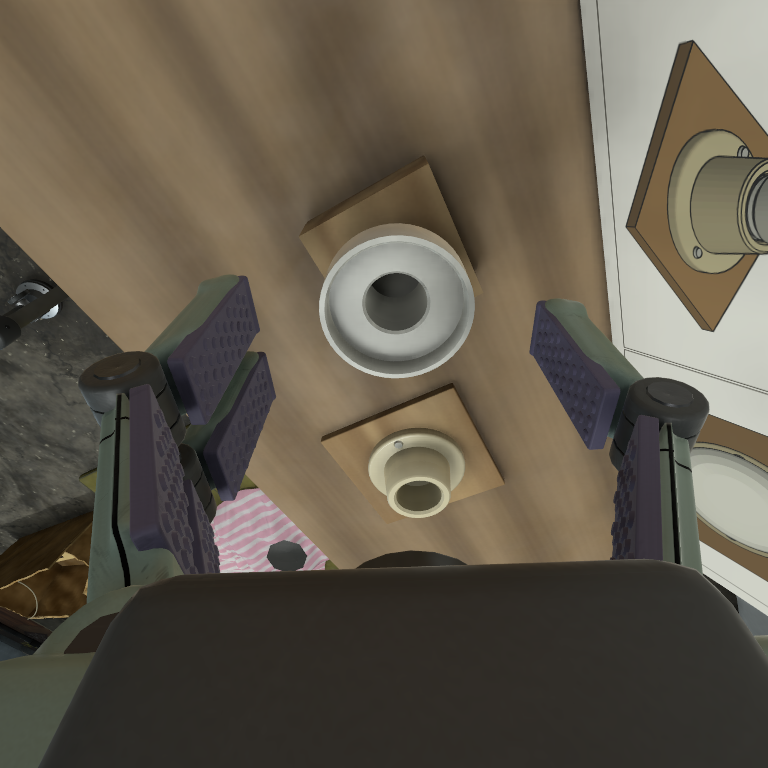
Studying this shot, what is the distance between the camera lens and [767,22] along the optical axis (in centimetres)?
12.2

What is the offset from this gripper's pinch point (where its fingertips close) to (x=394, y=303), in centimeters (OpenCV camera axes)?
(0.0, -2.5, 5.7)

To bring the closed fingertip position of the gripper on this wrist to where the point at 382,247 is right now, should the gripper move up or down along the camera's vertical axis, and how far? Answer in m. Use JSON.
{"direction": "up", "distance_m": 0.037}

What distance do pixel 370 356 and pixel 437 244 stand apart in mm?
52

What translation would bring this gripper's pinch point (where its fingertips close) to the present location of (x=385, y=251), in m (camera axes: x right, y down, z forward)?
(-0.004, -0.036, 0.018)

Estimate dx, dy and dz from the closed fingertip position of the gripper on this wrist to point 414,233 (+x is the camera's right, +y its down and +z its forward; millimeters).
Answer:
(6, -39, 11)

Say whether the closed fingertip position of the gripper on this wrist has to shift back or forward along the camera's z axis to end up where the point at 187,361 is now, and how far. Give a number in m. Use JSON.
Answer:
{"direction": "back", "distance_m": 0.038}

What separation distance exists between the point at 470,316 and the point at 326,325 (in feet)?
0.17

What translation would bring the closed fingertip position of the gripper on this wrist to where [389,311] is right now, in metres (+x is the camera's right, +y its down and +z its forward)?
(-0.002, -0.020, 0.050)

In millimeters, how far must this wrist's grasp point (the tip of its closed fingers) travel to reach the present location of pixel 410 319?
44

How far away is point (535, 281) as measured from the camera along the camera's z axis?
22.4 cm

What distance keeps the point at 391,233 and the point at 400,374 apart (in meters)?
0.05

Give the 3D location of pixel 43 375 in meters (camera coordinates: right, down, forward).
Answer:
(-0.931, -0.023, 1.217)

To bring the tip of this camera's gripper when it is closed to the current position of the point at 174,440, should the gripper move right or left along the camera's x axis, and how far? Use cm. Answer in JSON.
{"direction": "left", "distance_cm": 4.9}

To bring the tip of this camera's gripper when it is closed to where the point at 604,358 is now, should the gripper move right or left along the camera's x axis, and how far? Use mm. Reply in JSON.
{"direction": "right", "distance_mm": 48}

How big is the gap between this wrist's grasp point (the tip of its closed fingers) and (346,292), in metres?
0.04

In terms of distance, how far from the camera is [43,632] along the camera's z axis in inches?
78.80

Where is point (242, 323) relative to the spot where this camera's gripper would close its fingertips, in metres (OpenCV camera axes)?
(-0.044, -0.008, -0.006)

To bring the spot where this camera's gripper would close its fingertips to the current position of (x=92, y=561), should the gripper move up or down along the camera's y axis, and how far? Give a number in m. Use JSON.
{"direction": "down", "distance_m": 0.032}

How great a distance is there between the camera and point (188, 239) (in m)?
0.21
